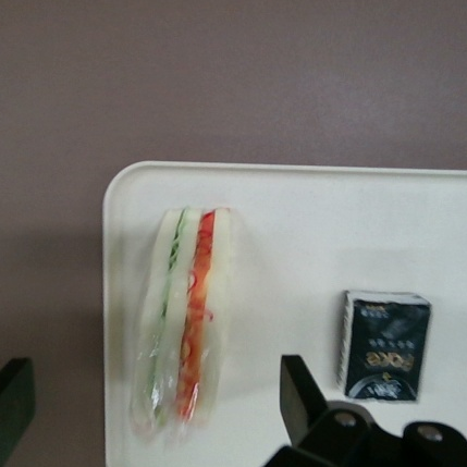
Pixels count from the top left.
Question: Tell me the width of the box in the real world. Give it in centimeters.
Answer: That'd be about 5.6cm.

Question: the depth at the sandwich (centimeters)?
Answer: Its depth is about 25.7cm.

